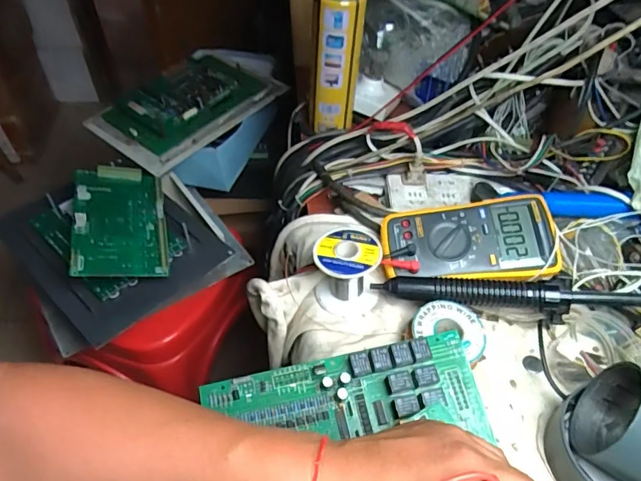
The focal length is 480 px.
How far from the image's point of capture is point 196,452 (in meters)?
0.273

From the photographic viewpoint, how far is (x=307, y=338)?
1.570ft

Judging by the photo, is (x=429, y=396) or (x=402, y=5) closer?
(x=429, y=396)

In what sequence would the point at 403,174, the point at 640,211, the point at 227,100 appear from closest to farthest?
1. the point at 640,211
2. the point at 403,174
3. the point at 227,100

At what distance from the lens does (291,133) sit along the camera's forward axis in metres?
0.735

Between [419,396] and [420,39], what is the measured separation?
0.532 m

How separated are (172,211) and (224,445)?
21.68 inches

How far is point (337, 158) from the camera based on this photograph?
0.638 meters

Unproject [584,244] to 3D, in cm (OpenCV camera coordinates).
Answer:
(30.0, 0.5, 54.2)

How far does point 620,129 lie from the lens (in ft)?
1.908

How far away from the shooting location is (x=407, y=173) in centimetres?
61.0

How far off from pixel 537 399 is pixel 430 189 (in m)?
0.279

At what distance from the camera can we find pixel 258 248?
1022mm

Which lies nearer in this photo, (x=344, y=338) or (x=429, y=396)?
(x=429, y=396)

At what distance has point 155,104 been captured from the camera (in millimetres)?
837

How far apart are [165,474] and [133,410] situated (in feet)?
0.142

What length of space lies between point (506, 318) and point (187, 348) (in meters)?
0.468

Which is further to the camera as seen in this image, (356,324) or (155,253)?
(155,253)

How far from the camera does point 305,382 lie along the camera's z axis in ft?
1.309

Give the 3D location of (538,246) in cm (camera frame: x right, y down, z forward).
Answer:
(22.7, 0.6, 49.9)

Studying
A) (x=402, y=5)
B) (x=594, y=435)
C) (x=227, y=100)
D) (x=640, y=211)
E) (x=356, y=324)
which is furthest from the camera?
(x=227, y=100)

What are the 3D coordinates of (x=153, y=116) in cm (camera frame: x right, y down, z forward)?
(-28.0, -20.7, 82.4)

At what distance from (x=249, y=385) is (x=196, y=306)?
360 mm
